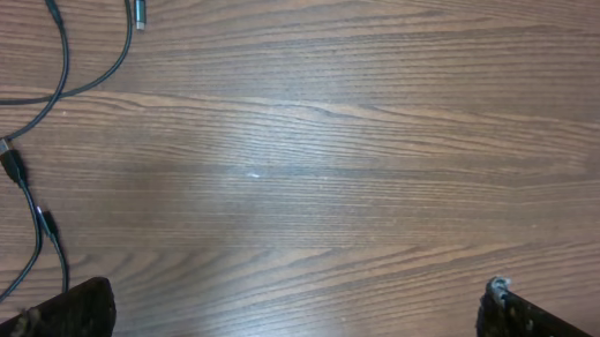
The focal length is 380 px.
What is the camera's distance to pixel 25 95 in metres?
0.36

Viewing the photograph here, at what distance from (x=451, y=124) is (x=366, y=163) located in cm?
12.1

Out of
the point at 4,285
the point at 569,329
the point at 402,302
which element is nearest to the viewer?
the point at 569,329

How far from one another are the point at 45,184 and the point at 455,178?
1.465 feet

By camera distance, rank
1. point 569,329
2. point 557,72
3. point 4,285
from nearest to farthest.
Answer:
point 569,329 → point 4,285 → point 557,72

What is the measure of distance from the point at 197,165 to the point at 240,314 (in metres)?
0.17

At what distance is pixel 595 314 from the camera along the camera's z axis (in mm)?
502

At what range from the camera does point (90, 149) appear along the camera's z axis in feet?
1.21

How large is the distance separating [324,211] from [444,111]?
0.628 ft

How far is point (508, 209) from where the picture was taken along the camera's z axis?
472 millimetres

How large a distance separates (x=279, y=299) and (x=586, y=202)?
1.407 feet

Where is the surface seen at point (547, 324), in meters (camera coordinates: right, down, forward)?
(0.048, 0.030, 0.072)

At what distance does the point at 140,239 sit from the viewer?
38.0 cm

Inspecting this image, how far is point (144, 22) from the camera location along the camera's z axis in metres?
0.38

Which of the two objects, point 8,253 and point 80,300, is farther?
point 8,253

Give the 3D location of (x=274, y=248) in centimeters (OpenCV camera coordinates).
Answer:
(-2.8, 8.7, 40.9)

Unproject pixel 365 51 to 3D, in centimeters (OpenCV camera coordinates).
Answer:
(7.5, -13.5, 43.1)

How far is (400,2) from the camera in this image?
0.44 metres

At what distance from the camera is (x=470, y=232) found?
1.512 feet

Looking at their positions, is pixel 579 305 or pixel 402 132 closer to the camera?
pixel 402 132

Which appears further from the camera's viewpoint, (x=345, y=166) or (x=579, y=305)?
(x=579, y=305)

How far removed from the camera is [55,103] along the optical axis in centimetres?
36.3

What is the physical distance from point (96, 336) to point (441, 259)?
1.417ft
